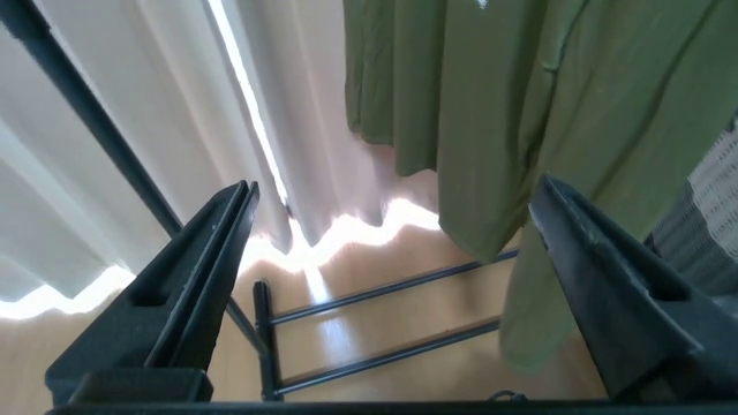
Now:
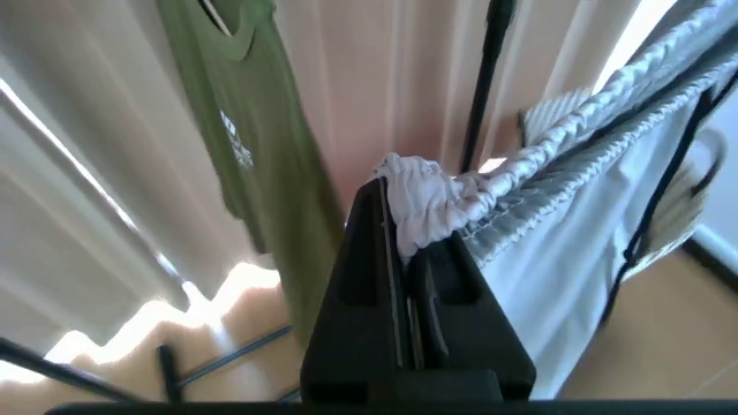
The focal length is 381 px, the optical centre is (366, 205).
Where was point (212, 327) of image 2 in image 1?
[309, 275]
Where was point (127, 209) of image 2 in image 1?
[264, 116]
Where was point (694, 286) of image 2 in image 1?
out of view
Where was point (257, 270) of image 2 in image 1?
[362, 225]
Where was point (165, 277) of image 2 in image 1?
[278, 208]
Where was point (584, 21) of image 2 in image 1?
out of view
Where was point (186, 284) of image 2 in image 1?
[294, 224]
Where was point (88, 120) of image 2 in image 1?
[254, 3]
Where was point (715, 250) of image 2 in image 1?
out of view
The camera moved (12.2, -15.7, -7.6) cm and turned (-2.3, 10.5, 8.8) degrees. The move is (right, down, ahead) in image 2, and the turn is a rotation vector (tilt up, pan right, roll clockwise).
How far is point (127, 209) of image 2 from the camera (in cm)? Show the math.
Same point in image 1: (264, 116)
Lens distortion: small
Corrected for the turn = (264, 116) rotated by (2.3, -10.5, -8.8) degrees = (168, 116)
Disparity in y = 116 - 209 = -93 px
Pixels from centre = 116 - 205 = -89 px
Depth = (focal length * move down - pixels from centre * move ahead) / disparity = (381 * (-15.7) - (-89) * (-7.6)) / (-93) = (-5981.7 - 676.4) / (-93) = -6658.1 / (-93) = 71.6 cm
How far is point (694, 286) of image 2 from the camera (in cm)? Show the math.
Same point in image 1: out of view, so can't triangulate
Depth: about 111.8 cm
